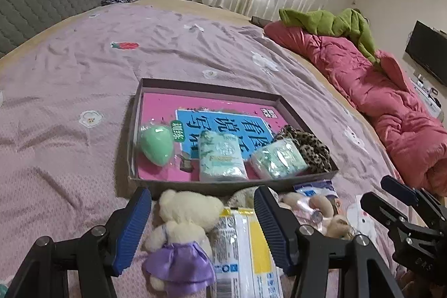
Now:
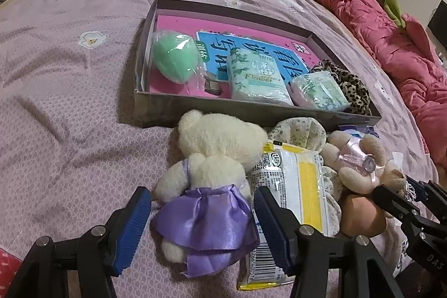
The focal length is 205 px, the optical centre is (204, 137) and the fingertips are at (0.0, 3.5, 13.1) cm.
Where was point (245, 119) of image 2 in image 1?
[207, 193]
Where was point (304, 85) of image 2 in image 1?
[262, 157]
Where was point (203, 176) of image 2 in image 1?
[175, 236]
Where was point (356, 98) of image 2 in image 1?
[314, 157]
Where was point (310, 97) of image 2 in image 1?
[265, 168]
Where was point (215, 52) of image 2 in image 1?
[190, 131]
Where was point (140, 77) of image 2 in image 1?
[131, 164]
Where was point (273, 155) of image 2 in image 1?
[228, 218]
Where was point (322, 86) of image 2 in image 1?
[280, 155]
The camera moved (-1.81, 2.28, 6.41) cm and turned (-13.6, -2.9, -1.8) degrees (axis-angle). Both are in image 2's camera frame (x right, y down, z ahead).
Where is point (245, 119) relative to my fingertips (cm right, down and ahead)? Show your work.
Match in image 1: (207, 193)
Lens distortion: small
Corrected for the turn = (207, 193) rotated by (13.6, 2.9, 1.8) degrees = (216, 143)
Disparity in x = 216 - 245 = -29 px
Pixels from centre = 216 - 204 = 12 px
Depth = (focal length * move right - pixels from centre * move ahead) / disparity = (205 * (-1.81) - 12 * 6.41) / (-29) = (-371.05 - 76.92) / (-29) = -447.97 / (-29) = 15.4 cm
Right of the camera = (x - centre x) * depth / focal length = (245 - 204) * 15.4 / 205 = 3.1 cm
Down from the camera = (y - centre y) * depth / focal length = (119 - 137) * 15.4 / 205 = -1.4 cm
Offset = (right, down, depth) - fingertips = (3.1, -1.4, 15.4) - (0.0, 3.5, 13.1) = (3.1, -4.9, 2.3) cm
Would closing now pinch that exact spot? no
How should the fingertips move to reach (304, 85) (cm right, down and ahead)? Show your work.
Match in image 1: (262, 157)
Lens distortion: too large to triangulate
Depth by eye ~ 19.6 cm
Right of the camera ~ 10.7 cm
Down from the camera ~ -5.6 cm
Offset = (right, down, depth) - fingertips = (10.7, -5.6, 19.6) - (0.0, 3.5, 13.1) = (10.7, -9.1, 6.5) cm
Would closing now pinch that exact spot? no
